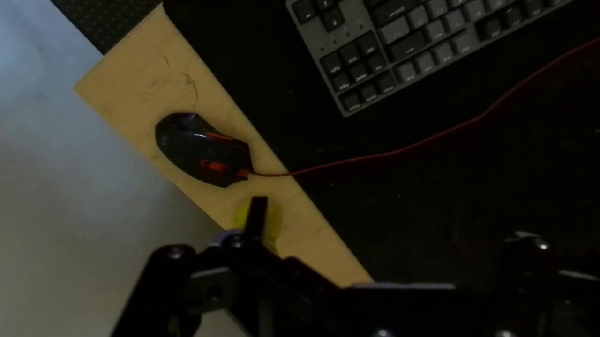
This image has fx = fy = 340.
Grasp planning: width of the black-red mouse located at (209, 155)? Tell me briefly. 5.9 centimeters or so.
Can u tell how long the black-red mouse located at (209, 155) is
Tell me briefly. That's around 11.6 centimeters.
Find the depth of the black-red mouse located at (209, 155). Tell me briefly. Depth: 37.9 centimeters.
